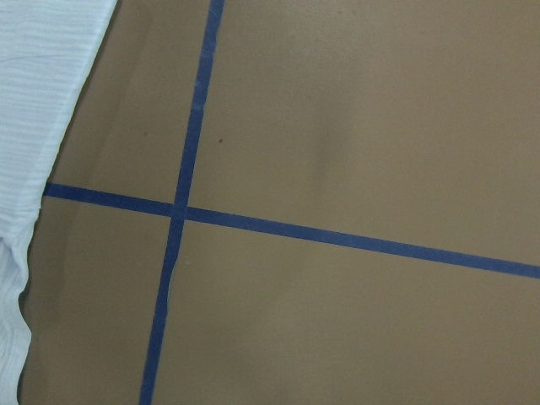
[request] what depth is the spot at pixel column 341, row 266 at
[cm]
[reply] 29.9 centimeters
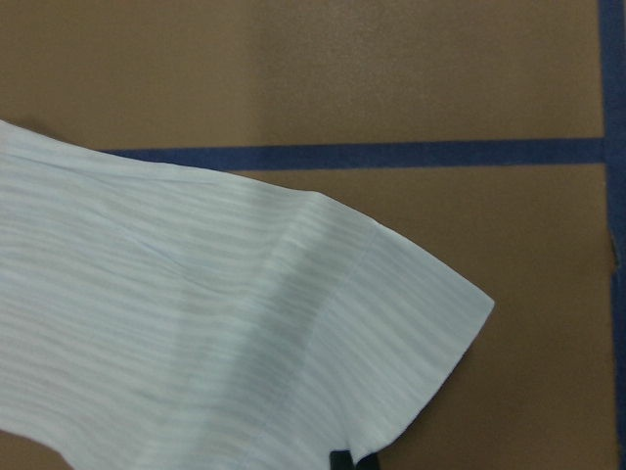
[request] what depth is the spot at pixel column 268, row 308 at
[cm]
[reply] 17.6 centimeters
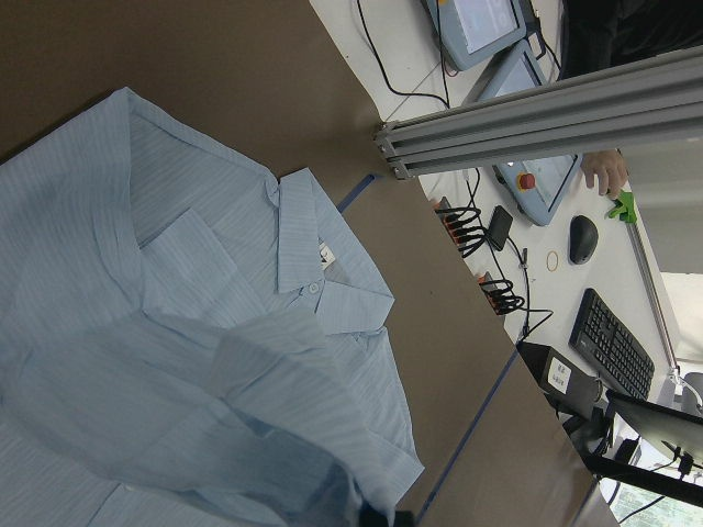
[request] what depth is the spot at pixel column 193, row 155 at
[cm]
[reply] 47.9 centimeters
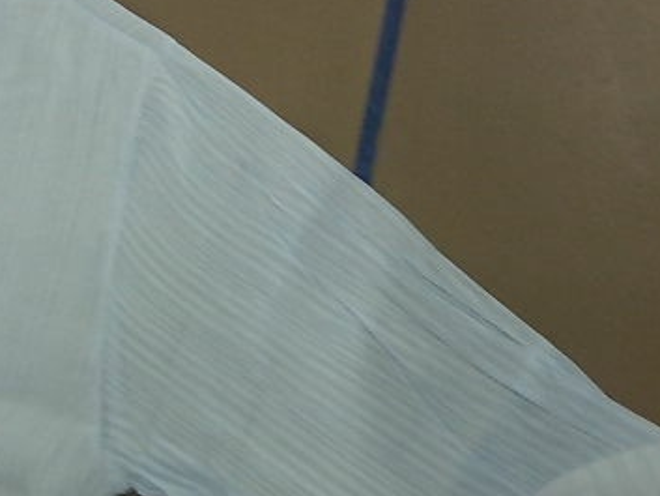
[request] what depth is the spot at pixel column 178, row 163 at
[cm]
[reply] 40.9 centimeters
